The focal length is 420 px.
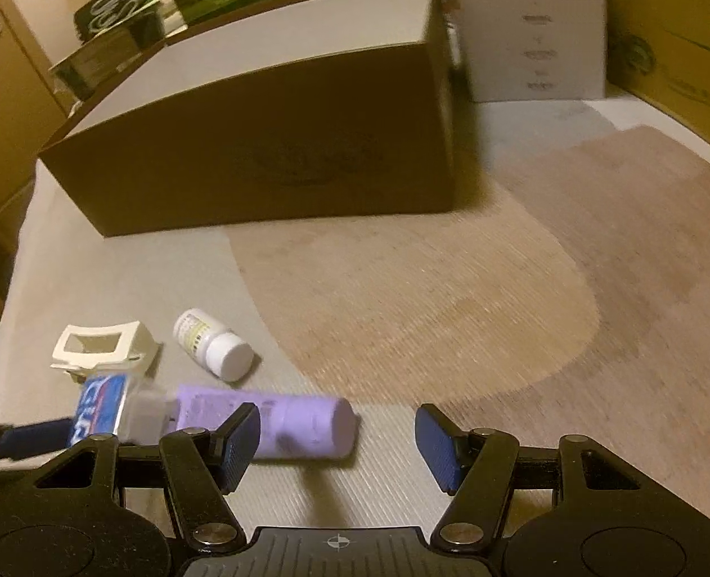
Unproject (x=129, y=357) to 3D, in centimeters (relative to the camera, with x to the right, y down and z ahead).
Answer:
(-13.8, 4.1, 22.9)

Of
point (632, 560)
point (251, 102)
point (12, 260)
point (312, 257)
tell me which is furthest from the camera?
point (12, 260)

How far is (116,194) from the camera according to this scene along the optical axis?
315 millimetres

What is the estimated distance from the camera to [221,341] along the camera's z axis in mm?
218

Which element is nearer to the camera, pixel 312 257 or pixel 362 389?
pixel 362 389

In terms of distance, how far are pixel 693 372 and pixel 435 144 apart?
7.52 inches

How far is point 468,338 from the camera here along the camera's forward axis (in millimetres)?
212

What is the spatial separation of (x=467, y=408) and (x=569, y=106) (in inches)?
11.72

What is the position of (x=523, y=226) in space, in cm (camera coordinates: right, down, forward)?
(10.6, -4.0, 24.9)

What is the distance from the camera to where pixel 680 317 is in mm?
182

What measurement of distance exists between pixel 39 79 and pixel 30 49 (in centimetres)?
14.6

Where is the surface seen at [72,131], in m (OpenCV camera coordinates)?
(-0.271, -0.157, 0.321)

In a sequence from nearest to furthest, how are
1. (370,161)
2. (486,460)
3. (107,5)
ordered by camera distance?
(486,460) → (370,161) → (107,5)

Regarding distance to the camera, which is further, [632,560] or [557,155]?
[557,155]

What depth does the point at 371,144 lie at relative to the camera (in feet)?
0.785

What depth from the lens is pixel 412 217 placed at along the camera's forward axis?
0.276m

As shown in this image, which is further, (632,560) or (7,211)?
(7,211)

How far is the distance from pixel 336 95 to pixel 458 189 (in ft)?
0.368

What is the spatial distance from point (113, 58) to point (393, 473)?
0.639m

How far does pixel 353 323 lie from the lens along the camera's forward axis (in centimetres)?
23.6

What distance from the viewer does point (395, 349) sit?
8.60 inches

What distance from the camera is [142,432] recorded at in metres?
0.182

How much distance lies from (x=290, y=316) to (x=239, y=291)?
48 millimetres
